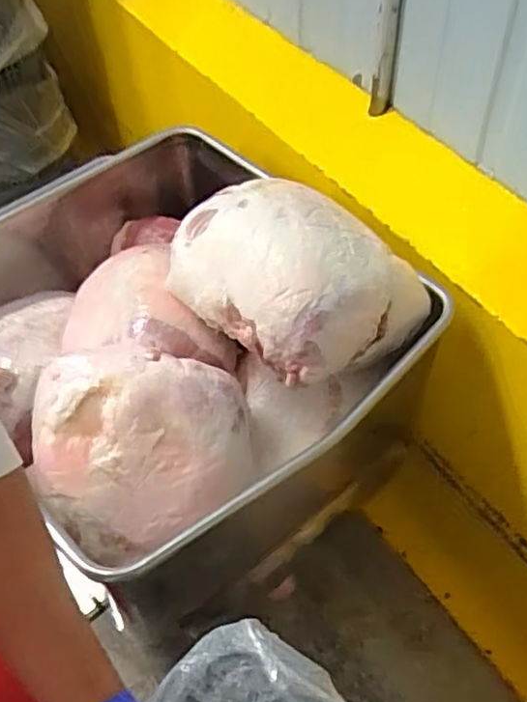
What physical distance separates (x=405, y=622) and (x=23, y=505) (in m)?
1.090

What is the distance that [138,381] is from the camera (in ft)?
2.692

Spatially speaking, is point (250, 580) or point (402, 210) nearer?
point (250, 580)

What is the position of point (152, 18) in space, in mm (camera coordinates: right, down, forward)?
(-262, -768, 1682)

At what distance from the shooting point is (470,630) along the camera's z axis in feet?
4.150

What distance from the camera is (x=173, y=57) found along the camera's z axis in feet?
5.172

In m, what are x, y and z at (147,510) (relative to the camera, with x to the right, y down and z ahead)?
(-0.147, 0.204, 0.811)

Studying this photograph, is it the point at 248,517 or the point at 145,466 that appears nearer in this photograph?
the point at 145,466

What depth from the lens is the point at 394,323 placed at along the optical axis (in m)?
0.910

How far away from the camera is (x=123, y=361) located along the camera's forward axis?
84.8cm

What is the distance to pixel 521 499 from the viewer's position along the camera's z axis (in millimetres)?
1093

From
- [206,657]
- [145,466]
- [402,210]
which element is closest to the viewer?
[206,657]

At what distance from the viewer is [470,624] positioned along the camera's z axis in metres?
1.265

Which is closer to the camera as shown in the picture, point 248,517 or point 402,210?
point 248,517

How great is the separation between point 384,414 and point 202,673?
69.5 centimetres

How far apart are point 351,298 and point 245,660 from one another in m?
0.471

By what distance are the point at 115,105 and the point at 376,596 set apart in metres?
1.542

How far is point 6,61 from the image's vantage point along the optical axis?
1796mm

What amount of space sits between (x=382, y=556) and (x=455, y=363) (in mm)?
521

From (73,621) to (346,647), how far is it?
99.1cm

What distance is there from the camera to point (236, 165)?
1214 mm

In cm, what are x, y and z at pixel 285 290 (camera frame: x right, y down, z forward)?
(2.8, -7.2, 84.5)

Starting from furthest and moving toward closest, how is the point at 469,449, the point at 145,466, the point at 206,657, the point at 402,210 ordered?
the point at 402,210
the point at 469,449
the point at 145,466
the point at 206,657
